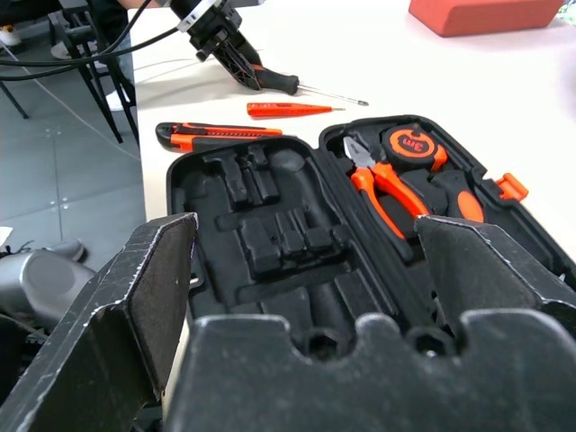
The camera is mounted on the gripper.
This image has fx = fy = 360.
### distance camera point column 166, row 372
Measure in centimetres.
Looks like 7.0cm.

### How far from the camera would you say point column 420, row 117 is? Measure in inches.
The camera is 14.9in from point column 420, row 117.

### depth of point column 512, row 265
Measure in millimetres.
63mm, roughly.

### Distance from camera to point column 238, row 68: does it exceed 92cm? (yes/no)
No

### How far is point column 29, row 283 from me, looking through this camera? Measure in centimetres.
The depth is 34.3cm.

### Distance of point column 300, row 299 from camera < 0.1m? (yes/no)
No

